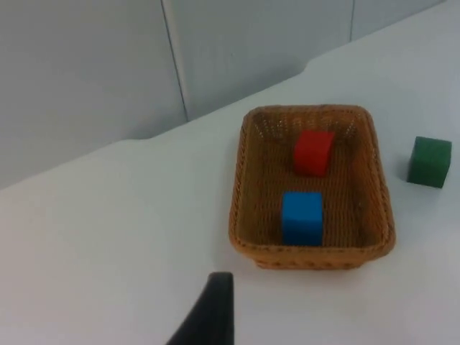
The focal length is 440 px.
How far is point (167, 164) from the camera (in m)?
0.723
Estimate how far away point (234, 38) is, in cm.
78.2
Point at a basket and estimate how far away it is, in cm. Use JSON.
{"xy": [237, 208], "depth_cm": 55.9}
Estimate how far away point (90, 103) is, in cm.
70.7
